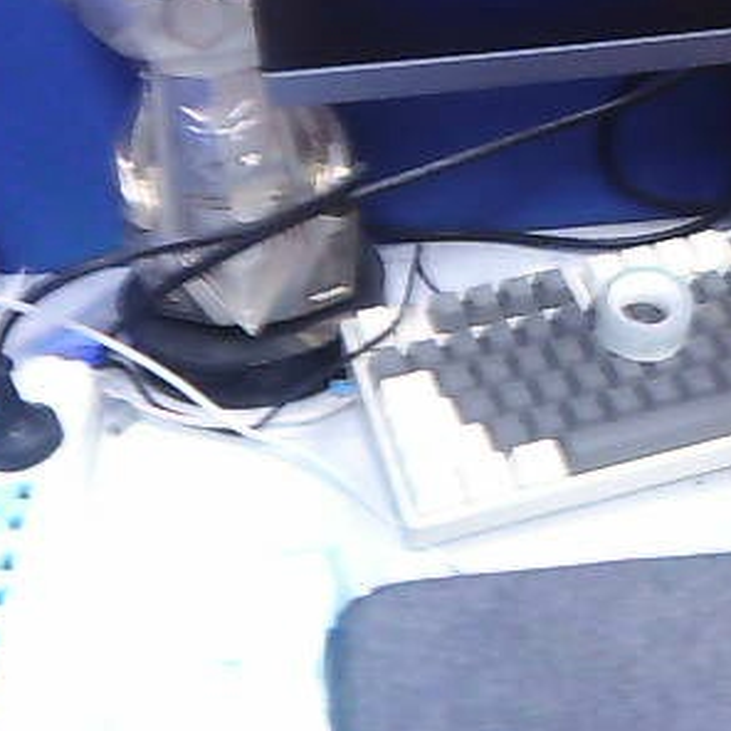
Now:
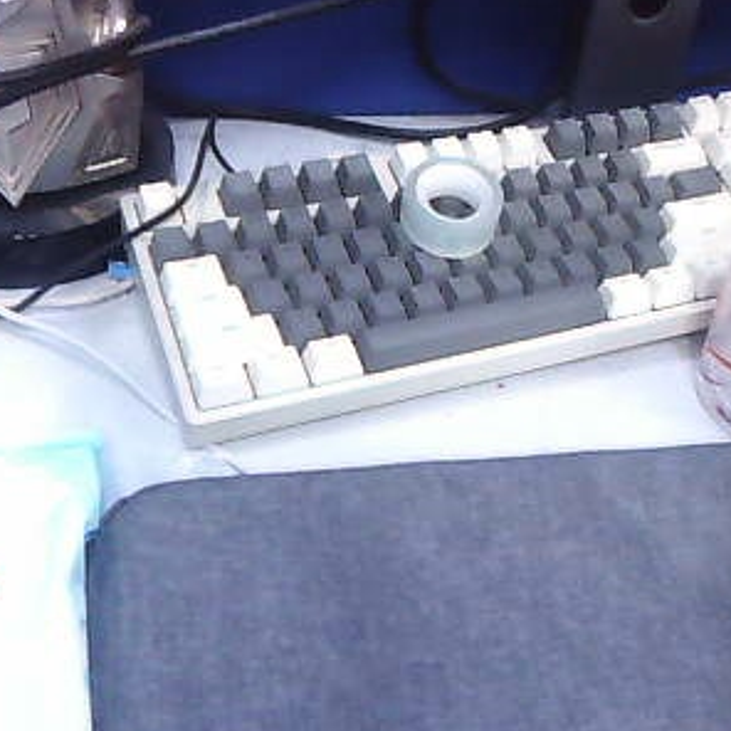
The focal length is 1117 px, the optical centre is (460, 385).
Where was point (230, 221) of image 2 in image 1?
[439, 338]
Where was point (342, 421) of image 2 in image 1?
[550, 520]
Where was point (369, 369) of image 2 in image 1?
[572, 470]
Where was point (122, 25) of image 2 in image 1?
[340, 172]
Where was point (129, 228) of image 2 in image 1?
[350, 350]
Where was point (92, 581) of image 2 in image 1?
[332, 675]
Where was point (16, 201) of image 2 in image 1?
[252, 331]
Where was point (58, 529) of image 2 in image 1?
[301, 628]
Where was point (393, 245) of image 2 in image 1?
[589, 352]
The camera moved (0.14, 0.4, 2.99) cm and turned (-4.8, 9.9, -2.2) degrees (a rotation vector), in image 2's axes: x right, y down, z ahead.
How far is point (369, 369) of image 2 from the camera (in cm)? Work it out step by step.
In image 1: (572, 470)
Lens distortion: small
With the camera's turn undone = (572, 470) rotated by (4.8, -9.9, 2.2) degrees = (377, 376)
Disparity in x = 377 - 369 = 8 px, too small to triangulate
Depth by eye ~ 47.8 cm
